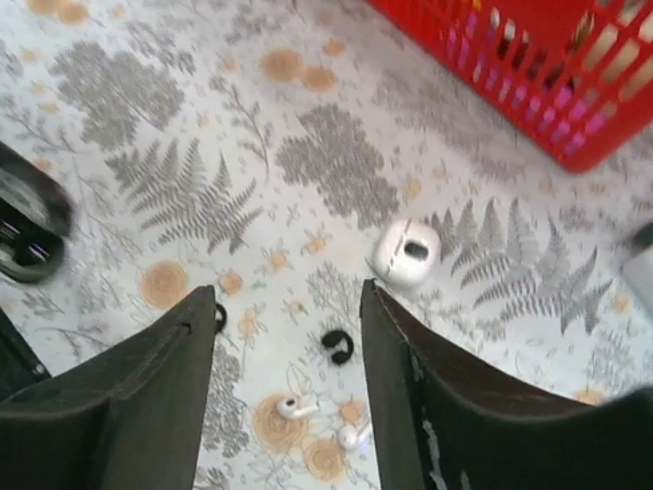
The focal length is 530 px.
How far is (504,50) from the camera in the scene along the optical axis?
0.41 metres

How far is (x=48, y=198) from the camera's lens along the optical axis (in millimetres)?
172

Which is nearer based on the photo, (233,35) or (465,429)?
(465,429)

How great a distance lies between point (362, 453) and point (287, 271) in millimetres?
149

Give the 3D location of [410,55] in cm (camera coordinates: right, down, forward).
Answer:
(8.0, -18.1, 50.1)

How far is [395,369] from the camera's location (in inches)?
3.99

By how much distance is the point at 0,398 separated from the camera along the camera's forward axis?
406 mm

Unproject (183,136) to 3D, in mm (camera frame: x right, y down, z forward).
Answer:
(-133, -101, 479)

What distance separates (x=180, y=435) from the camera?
103mm

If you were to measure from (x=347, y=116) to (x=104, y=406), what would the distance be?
440 mm

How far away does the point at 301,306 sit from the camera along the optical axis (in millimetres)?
423

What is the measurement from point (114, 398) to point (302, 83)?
1.507ft

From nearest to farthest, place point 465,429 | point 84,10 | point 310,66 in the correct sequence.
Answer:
point 465,429
point 310,66
point 84,10

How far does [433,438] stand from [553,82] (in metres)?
0.38

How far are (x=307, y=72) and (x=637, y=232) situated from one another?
0.32m

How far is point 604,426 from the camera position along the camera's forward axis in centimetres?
4.1

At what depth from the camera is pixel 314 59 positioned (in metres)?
0.50

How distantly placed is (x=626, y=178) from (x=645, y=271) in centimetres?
9.4

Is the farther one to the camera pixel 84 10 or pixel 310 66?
pixel 84 10

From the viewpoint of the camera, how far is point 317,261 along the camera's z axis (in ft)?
1.43

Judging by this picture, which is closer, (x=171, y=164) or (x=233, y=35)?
(x=171, y=164)

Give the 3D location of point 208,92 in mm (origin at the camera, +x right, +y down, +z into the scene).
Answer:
(-113, -147, 495)

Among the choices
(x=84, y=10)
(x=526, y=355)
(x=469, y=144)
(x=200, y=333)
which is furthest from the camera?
(x=84, y=10)
